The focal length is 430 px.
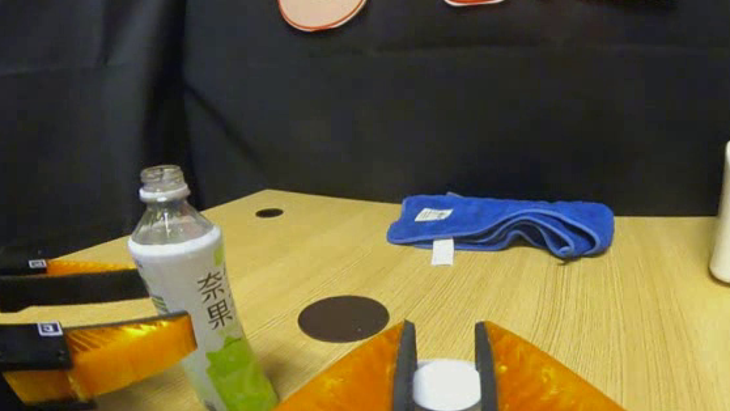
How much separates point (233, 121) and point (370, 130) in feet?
1.254

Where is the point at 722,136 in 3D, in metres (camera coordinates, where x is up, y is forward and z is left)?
(0.082, 0.389, -0.460)

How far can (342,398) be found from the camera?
11.0 centimetres

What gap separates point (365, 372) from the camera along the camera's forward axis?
12.6 cm

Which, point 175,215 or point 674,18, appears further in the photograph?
point 674,18

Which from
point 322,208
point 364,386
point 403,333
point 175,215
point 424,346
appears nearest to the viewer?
point 364,386

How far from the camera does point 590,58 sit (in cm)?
45.5

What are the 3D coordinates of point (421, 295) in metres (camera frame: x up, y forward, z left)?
(-0.112, 0.443, -0.058)

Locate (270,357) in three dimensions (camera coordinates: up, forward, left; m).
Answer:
(-0.161, 0.358, 0.092)

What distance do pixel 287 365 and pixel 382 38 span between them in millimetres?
547

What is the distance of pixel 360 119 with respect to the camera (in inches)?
27.81

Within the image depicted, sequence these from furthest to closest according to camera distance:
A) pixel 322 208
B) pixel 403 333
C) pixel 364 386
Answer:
pixel 322 208
pixel 403 333
pixel 364 386

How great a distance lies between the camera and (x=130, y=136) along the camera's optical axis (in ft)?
2.840

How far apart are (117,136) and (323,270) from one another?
26.27 inches

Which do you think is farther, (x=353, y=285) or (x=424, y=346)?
(x=353, y=285)

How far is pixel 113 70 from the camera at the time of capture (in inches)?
31.55

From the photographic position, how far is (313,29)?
0.690 meters

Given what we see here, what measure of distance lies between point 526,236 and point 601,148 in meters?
0.175

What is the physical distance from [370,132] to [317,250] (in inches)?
9.99

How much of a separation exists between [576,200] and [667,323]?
0.991ft

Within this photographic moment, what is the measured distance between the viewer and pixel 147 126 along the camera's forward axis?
2.948 feet

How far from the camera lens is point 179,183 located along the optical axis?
209 mm

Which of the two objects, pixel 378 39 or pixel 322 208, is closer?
pixel 378 39
